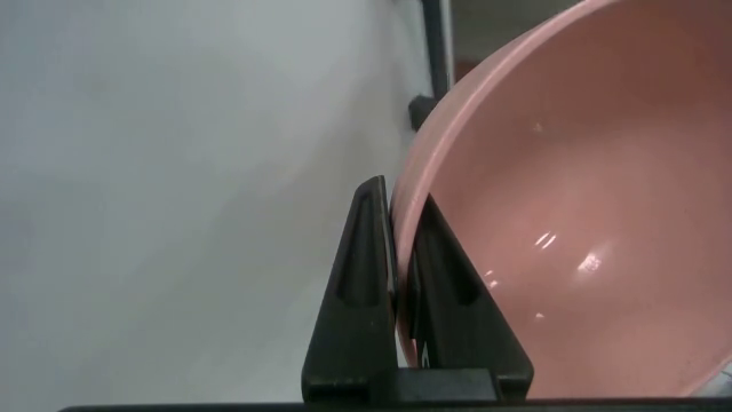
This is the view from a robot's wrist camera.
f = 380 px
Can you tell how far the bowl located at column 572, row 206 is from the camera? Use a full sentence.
From where the picture was taken, the bowl located at column 572, row 206 is about 6 inches away.
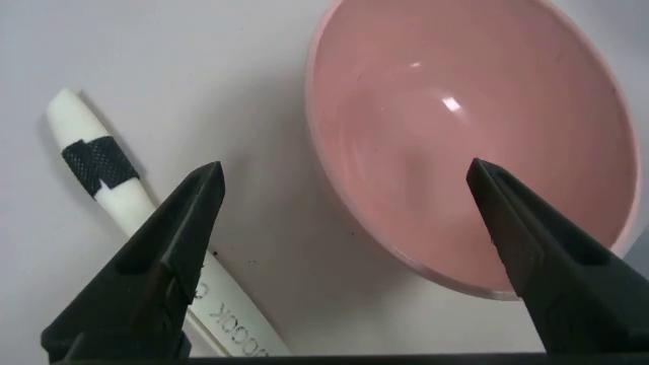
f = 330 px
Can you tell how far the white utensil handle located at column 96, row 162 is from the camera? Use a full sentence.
From where the picture was taken, the white utensil handle located at column 96, row 162 is about 6 inches away.
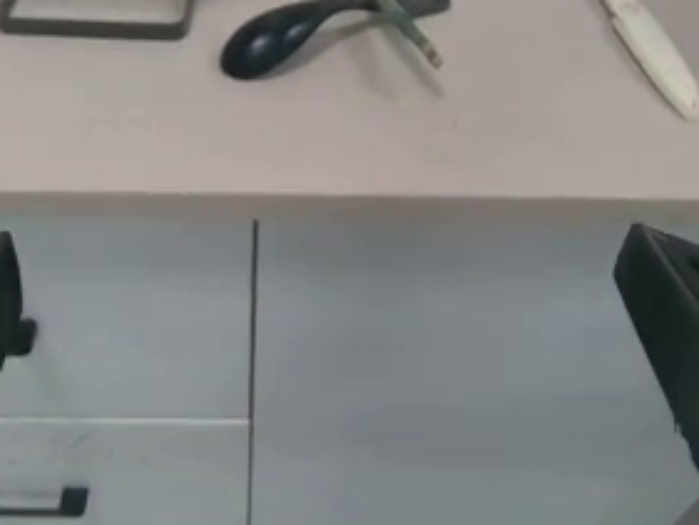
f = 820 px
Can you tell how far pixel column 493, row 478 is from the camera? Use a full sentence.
From where the picture was taken, pixel column 493, row 478 is about 27 inches away.
